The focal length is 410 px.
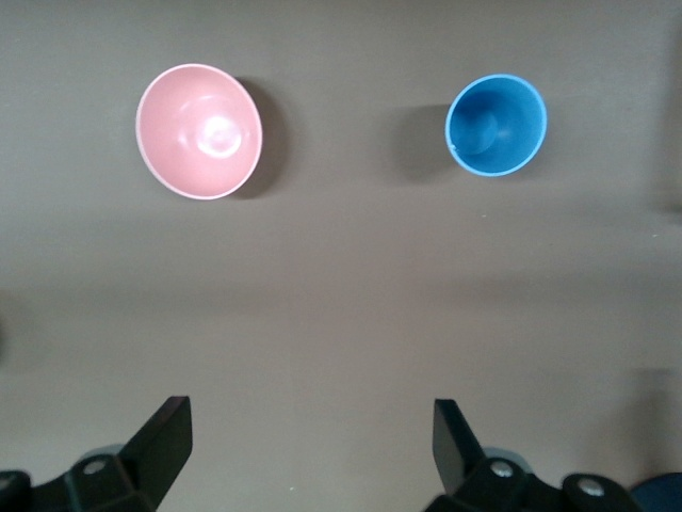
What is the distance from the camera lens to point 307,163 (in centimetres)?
47.6

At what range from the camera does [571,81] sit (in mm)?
424

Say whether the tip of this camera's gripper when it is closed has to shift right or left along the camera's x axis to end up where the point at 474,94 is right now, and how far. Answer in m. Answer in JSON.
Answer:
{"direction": "right", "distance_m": 0.135}

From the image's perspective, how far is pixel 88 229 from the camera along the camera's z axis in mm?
526

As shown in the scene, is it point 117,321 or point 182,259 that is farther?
point 117,321

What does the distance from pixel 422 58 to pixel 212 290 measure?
0.370m

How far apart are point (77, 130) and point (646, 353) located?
73.8cm

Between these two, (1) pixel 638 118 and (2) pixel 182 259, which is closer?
(1) pixel 638 118

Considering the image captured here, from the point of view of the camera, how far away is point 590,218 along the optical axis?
1.505ft

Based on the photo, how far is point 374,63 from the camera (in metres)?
0.439

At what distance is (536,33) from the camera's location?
41.6 cm

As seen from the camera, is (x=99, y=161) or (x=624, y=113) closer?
(x=624, y=113)

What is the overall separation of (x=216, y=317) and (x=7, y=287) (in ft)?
0.976

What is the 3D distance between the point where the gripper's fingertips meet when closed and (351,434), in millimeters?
446

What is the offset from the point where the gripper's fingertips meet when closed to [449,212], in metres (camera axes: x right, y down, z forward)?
(0.132, -0.111, 0.310)

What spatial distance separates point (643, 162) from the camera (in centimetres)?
43.8

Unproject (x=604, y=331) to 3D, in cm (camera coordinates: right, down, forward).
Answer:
(31.4, 8.8, 49.2)

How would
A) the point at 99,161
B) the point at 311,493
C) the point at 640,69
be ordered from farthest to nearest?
the point at 311,493 > the point at 99,161 > the point at 640,69

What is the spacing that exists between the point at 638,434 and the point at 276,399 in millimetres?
474

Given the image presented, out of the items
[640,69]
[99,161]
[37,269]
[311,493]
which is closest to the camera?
[640,69]

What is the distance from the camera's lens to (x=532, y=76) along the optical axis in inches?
16.80

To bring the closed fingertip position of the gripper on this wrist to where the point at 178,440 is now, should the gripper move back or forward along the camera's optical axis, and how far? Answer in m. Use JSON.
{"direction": "back", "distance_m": 0.026}

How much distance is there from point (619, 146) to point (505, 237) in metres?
0.149

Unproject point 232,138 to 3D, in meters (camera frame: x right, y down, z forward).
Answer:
(-0.126, -0.136, 0.468)

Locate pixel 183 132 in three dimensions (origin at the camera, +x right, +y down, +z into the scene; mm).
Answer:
(-180, -141, 463)

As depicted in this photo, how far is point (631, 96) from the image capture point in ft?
1.385

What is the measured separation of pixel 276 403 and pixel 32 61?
515mm
